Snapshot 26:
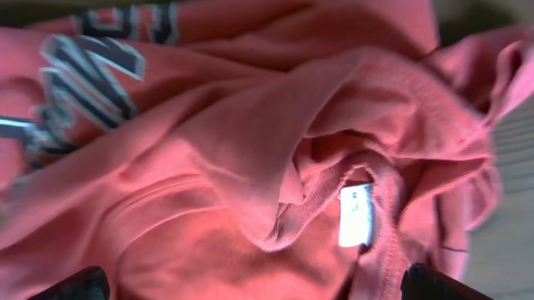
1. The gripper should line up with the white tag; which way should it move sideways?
Right.
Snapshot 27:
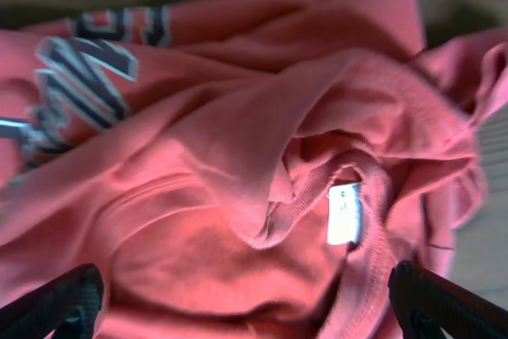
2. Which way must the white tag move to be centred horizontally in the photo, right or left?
Left.
